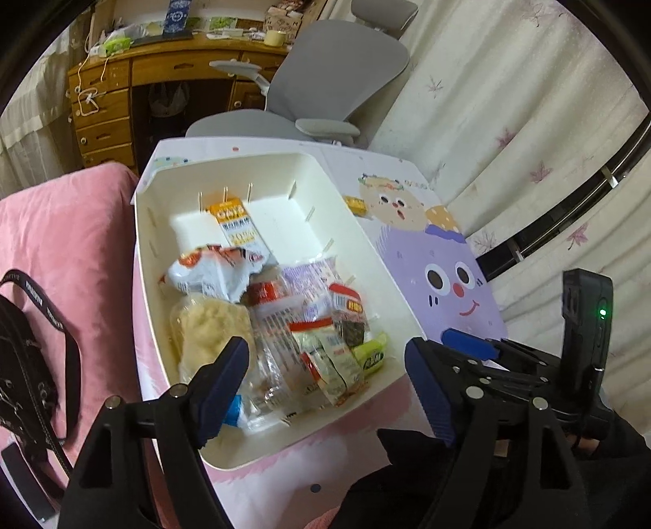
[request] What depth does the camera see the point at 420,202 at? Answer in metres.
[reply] About 0.551 metres.
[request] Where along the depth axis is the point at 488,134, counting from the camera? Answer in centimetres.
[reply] 42.7 centimetres from the camera.
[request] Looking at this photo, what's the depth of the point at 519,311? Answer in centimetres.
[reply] I'd estimate 45.4 centimetres.
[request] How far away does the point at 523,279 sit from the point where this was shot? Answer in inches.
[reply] 16.5 inches.
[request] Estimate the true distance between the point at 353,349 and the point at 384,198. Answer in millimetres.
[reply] 352 millimetres or so.
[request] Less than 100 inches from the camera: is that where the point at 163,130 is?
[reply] Yes.
